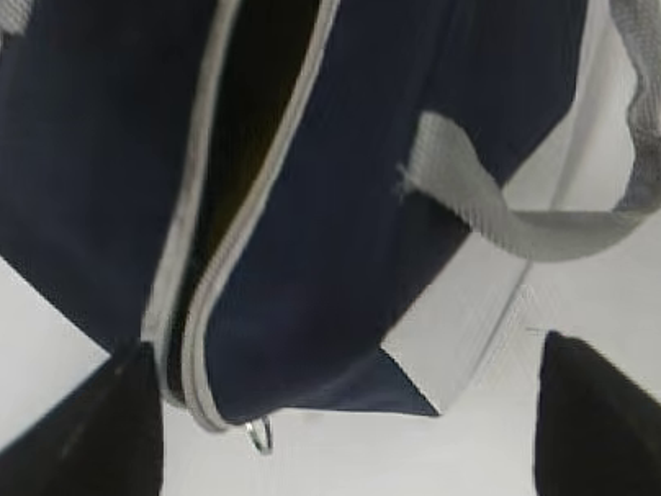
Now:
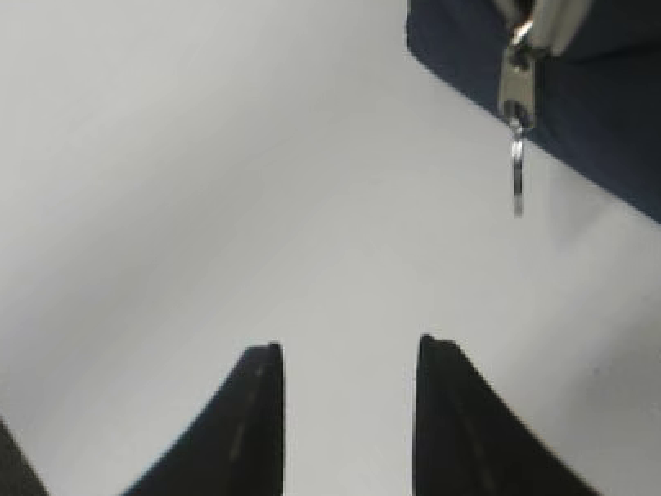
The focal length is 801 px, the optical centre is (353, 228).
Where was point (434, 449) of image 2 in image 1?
on the gripper
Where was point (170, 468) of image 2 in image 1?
on the gripper
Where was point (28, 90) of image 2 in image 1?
out of view
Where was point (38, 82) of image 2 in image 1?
out of view
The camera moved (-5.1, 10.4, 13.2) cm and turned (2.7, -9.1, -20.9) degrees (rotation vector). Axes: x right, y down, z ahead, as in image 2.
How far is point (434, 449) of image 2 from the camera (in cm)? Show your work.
In image 1: it moves with the camera, so can't triangulate
Depth ≈ 9.9 cm
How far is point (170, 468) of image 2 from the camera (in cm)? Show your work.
In image 1: it moves with the camera, so can't triangulate
Depth ≈ 8.3 cm
